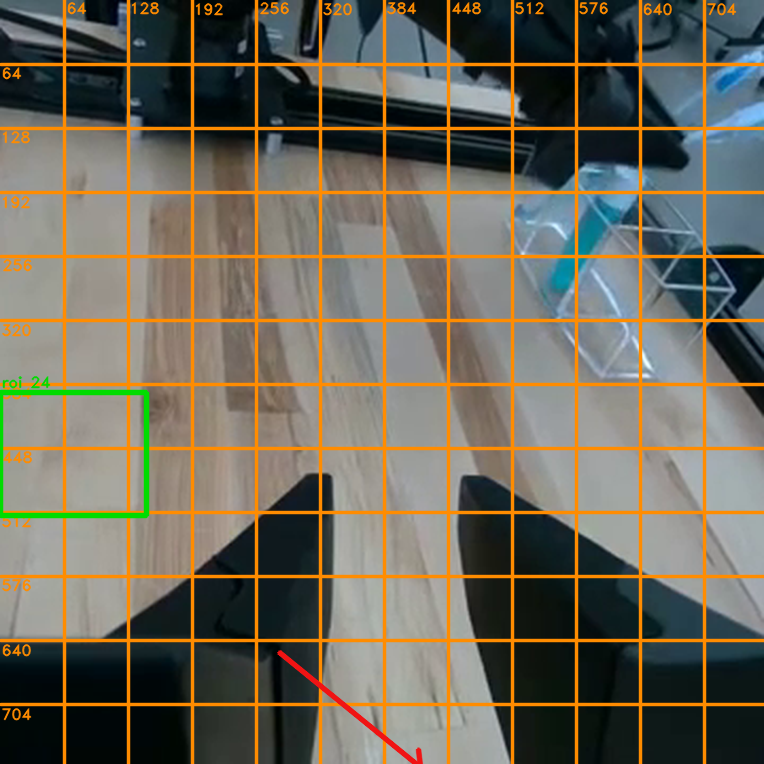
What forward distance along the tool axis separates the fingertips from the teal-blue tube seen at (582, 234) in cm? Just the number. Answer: 38.2
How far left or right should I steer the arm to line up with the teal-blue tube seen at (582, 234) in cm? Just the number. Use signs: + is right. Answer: +16.0
